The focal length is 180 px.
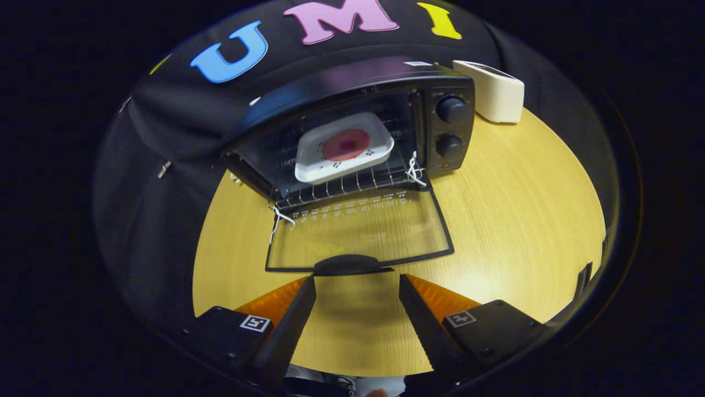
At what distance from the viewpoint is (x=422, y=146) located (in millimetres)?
180

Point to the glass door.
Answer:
(363,231)

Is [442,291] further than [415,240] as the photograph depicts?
No

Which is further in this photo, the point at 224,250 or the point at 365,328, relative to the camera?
the point at 224,250

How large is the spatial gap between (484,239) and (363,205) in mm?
176

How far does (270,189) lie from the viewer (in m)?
0.240

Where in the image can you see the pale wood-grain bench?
(523, 220)

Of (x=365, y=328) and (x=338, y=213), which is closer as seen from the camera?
(x=365, y=328)

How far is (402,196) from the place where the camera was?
0.240 metres

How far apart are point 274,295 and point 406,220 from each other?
7.01 inches

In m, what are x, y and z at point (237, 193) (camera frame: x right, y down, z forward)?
(-0.319, -0.024, 0.391)

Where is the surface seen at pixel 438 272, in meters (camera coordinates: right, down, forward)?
(0.093, 0.093, 0.172)

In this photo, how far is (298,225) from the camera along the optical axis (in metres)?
0.271

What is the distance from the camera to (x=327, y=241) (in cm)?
24.1

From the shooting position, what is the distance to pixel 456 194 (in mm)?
219

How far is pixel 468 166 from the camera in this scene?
9.17 inches

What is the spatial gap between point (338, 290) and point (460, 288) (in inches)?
5.85

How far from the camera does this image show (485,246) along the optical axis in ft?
0.545

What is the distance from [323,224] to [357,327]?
0.577 feet

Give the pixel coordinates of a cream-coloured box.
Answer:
(495, 91)

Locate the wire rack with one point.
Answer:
[341, 190]

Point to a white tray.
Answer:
(314, 165)

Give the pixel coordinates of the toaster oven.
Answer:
[363,88]
